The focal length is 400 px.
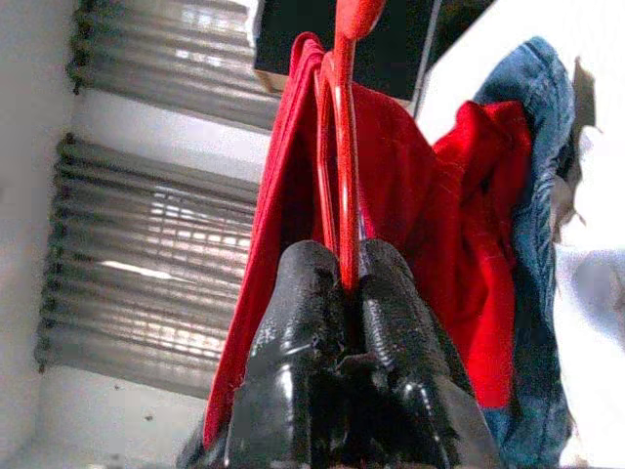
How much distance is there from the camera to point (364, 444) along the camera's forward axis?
59 mm

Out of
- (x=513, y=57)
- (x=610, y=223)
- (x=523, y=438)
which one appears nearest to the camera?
(x=610, y=223)

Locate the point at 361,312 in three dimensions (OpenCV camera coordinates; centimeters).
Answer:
(0.8, 1.4, 6.9)

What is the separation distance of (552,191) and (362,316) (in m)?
0.171

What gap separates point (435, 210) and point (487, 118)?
0.074 metres

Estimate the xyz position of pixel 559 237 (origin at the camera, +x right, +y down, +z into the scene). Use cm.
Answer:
(11.6, 0.3, 18.6)

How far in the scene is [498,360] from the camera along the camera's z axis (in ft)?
0.626

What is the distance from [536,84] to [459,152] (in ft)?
0.198

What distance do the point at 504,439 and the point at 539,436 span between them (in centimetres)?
2.1

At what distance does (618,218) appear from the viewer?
5.92 inches

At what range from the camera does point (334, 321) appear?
0.064 metres

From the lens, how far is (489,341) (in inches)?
7.61

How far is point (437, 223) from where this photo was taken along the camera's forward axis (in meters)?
0.215

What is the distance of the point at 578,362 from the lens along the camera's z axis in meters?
0.159

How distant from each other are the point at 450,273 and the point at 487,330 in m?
0.033

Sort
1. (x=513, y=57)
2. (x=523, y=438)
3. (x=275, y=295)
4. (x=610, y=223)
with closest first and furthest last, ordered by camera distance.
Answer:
(x=275, y=295), (x=610, y=223), (x=523, y=438), (x=513, y=57)

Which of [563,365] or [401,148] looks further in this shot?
[401,148]

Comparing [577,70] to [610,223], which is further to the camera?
[577,70]

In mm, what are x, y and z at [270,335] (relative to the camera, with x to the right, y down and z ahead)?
(-7, 17, 63)

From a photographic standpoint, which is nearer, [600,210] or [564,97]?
[600,210]

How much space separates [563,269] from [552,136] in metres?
0.080

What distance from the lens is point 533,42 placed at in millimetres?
254

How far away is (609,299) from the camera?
0.500 feet
